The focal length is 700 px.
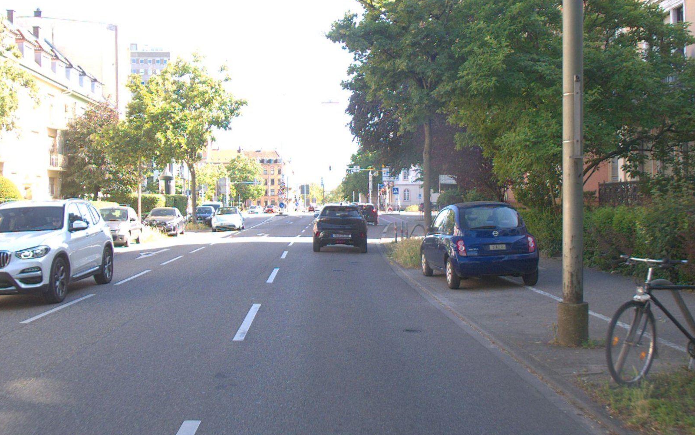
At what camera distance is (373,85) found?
18.6 metres

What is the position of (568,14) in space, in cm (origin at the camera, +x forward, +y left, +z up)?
(782, -245, 214)

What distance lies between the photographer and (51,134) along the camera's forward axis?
5165 cm

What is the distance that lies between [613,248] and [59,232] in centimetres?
1072

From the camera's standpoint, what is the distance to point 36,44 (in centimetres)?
4984

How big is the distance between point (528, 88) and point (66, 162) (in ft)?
146

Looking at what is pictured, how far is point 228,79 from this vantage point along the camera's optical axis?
46.9m

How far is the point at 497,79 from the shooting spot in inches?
744

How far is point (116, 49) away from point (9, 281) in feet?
203

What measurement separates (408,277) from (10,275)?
797cm

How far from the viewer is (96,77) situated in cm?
6749

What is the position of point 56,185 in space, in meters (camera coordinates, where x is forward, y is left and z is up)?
(53.08, 22.26, 2.31)

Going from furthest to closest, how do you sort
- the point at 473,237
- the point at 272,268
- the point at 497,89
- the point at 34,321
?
1. the point at 497,89
2. the point at 272,268
3. the point at 473,237
4. the point at 34,321

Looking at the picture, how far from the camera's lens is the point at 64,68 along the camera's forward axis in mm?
56391

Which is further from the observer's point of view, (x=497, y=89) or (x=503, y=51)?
(x=497, y=89)

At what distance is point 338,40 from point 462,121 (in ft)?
20.3

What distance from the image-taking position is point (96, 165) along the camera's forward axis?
52511 mm

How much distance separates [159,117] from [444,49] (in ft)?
54.3

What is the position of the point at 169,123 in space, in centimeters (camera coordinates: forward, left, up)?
(3122, 800, 403)

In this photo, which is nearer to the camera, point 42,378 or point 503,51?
point 42,378

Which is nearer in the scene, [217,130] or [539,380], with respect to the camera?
[539,380]

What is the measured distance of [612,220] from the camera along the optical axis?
15011mm

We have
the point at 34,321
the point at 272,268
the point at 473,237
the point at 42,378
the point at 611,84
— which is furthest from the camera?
the point at 272,268
